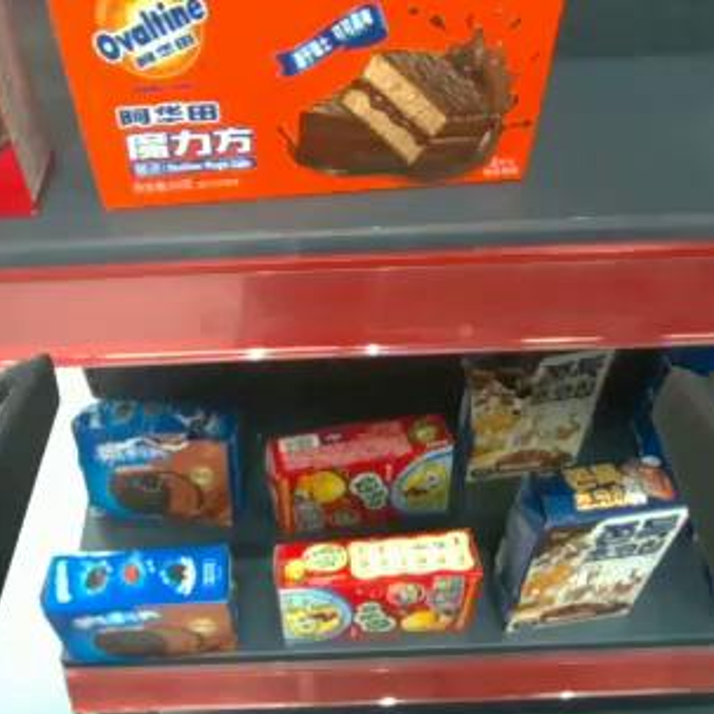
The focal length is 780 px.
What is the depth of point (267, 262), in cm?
27.4
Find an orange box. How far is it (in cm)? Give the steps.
Pixel: (250, 97)
Edge pixels: (76, 103), (540, 103)
Size in pixels = 540 - 76 = 464 px
True size ≈ 15.8 cm
Depth = focal length · true size / size in pixels = 780 · 15.8 / 464 = 26.6 cm
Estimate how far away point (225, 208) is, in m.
0.282
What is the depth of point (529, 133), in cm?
27.8
